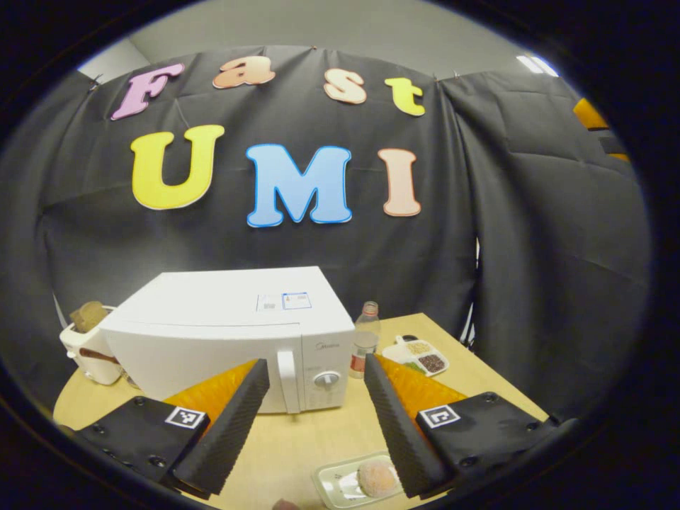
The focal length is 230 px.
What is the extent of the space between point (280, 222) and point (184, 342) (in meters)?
0.56

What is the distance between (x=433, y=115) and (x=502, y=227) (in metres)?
0.73

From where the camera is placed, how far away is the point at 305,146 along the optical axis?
72.7 centimetres

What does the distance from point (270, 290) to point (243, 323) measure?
12.8 centimetres

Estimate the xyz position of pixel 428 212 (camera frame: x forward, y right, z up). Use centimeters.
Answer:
(90.0, 38.0, 20.6)

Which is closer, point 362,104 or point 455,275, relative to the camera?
point 362,104

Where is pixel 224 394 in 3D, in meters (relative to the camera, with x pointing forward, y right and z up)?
(0.084, -0.057, -0.083)

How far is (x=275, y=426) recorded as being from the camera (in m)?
0.31

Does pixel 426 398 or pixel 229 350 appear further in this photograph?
pixel 229 350

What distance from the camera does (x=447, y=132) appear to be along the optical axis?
885 mm

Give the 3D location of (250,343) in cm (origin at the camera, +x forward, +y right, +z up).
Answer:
(26.8, -11.9, -13.7)

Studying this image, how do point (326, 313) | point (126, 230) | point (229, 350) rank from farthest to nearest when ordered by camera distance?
point (126, 230) > point (326, 313) > point (229, 350)

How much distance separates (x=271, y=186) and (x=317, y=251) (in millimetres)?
299

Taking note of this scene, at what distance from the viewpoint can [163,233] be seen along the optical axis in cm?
59.6

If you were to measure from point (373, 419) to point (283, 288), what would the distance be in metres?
0.38

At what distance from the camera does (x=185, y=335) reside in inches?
9.65

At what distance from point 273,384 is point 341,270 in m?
0.56

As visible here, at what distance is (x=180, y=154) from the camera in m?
0.56

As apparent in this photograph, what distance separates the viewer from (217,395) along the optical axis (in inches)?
3.19

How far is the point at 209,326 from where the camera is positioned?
268mm

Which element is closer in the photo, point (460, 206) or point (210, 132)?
point (210, 132)

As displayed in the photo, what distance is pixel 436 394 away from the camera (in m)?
0.09

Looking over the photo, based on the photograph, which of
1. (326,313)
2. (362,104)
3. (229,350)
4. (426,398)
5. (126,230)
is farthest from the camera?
(362,104)
